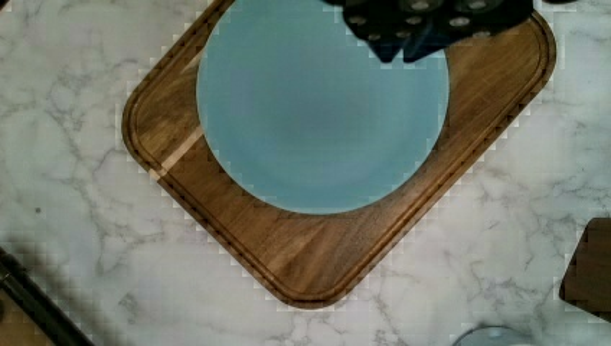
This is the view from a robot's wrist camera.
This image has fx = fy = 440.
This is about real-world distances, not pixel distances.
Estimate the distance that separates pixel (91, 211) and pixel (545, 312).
49.1 cm.
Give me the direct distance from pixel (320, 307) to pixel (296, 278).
3.8 cm.
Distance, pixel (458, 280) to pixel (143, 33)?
43.7 cm.
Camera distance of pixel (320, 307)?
45.2 cm.
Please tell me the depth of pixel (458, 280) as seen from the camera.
45.7 cm.
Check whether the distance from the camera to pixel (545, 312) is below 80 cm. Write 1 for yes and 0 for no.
1
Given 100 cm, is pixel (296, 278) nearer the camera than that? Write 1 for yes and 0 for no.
1
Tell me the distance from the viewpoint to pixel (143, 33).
50.6 cm.
